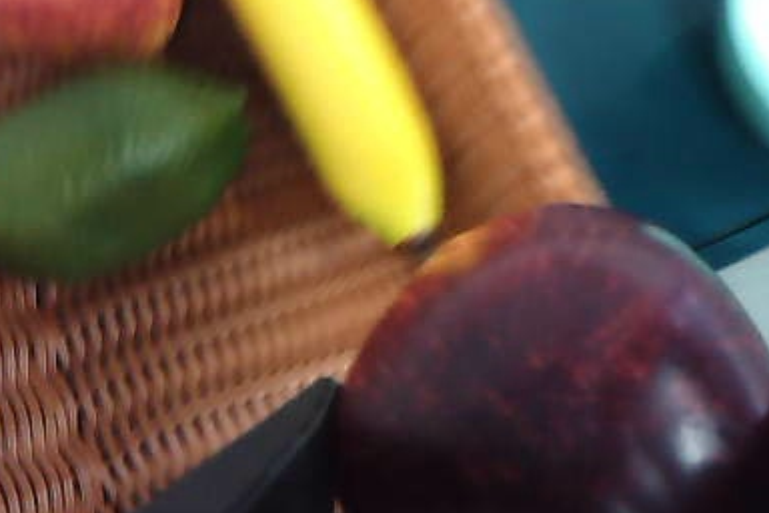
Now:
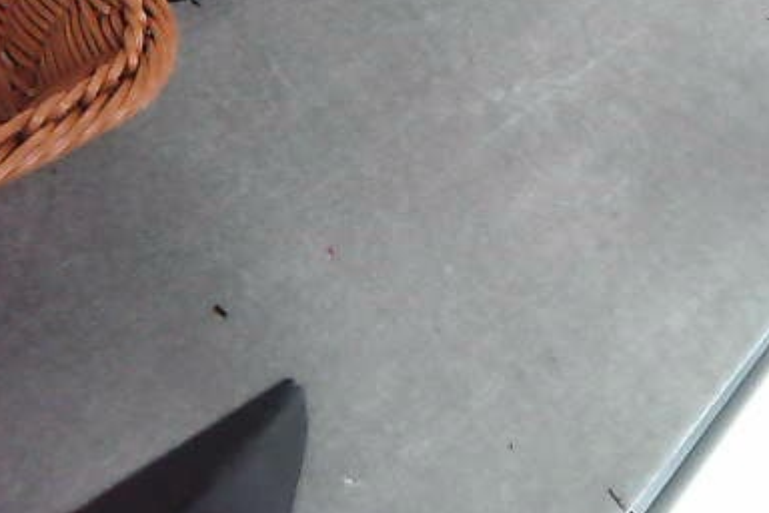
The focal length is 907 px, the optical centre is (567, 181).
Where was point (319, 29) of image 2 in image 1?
out of view
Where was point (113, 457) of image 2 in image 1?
out of view
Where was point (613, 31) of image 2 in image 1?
out of view
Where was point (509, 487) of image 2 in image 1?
out of view
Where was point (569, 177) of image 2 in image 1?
out of view
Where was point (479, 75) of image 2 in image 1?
out of view
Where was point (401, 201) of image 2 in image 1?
out of view
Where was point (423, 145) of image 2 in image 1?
out of view
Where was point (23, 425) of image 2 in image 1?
out of view
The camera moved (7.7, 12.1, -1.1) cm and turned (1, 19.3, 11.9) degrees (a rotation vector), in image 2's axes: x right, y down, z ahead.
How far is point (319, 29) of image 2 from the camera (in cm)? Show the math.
In image 1: out of view, so can't triangulate
Depth ≈ 36.7 cm
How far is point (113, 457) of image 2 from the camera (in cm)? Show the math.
In image 1: out of view, so can't triangulate
Depth ≈ 27.7 cm
